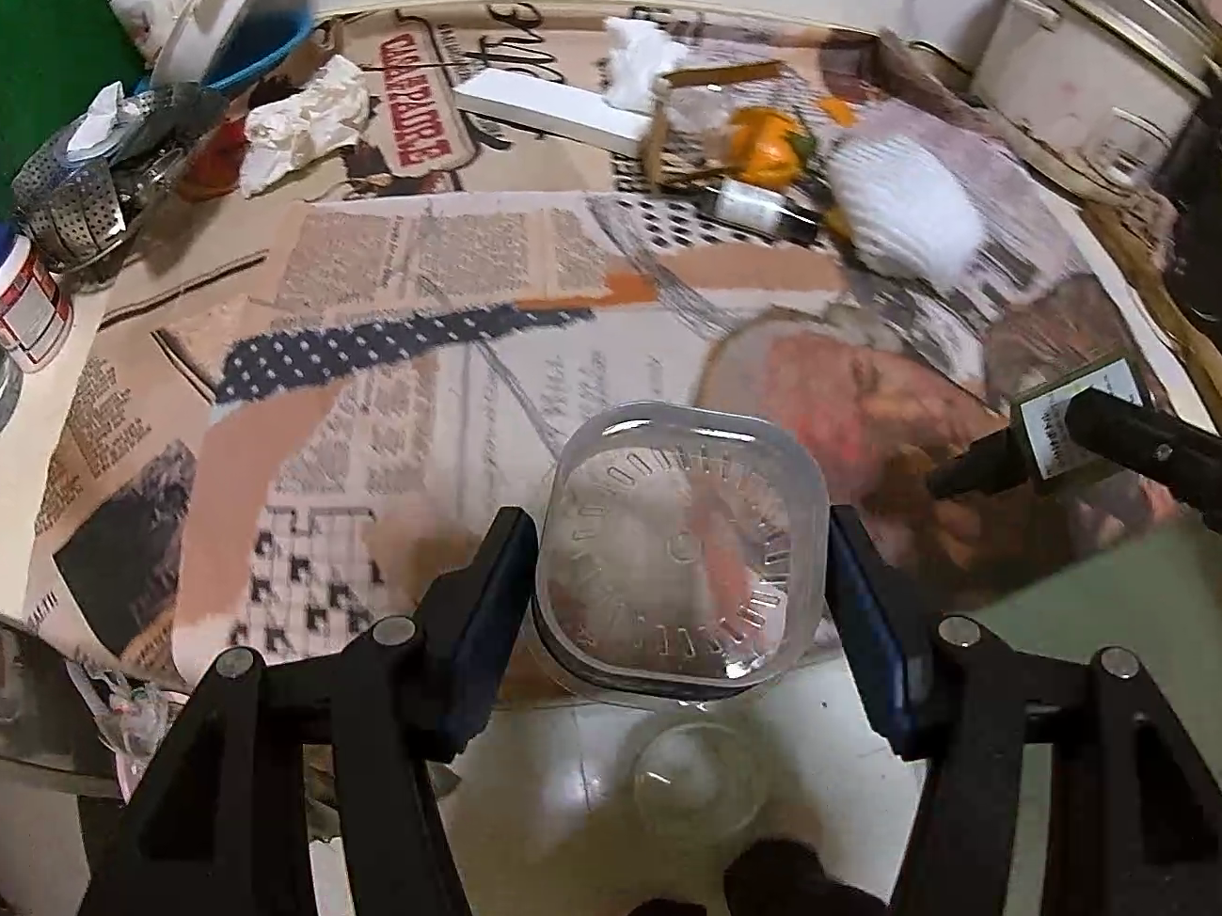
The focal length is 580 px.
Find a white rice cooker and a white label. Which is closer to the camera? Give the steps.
White rice cooker: at (1097, 57), depth ~ 36.6 cm
White label: at (747, 206), depth ~ 32.2 cm
Comparison: 32.2 < 36.6
Answer: white label
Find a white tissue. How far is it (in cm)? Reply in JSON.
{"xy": [297, 129], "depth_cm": 28.6}
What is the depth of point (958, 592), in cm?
22.5
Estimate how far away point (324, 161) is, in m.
0.322
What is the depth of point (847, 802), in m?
0.171
